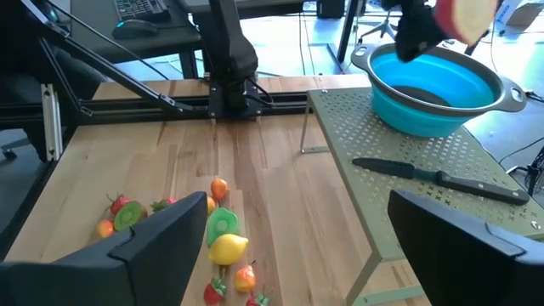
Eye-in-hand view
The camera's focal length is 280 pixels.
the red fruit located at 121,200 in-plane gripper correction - left 27.2 centimeters, down 17.9 centimeters
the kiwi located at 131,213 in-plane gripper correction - left 24.4 centimeters, down 18.8 centimeters
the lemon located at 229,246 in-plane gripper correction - left 8.2 centimeters, down 21.6 centimeters
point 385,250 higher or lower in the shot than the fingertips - lower
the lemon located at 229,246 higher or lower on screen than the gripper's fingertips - lower
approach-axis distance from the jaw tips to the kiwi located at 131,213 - 27.6 centimeters
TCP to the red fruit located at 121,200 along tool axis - 30.3 centimeters
